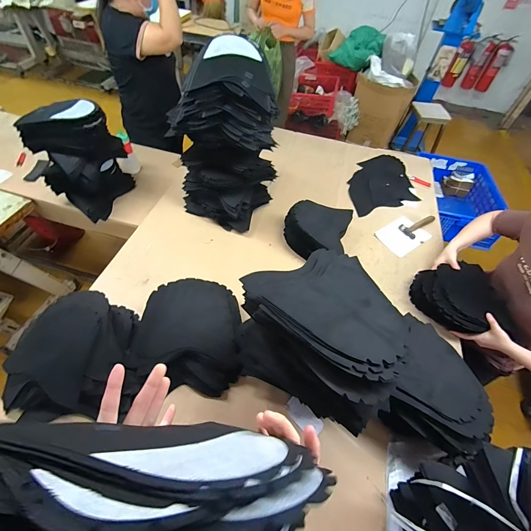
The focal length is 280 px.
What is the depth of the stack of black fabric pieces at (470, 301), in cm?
94.0
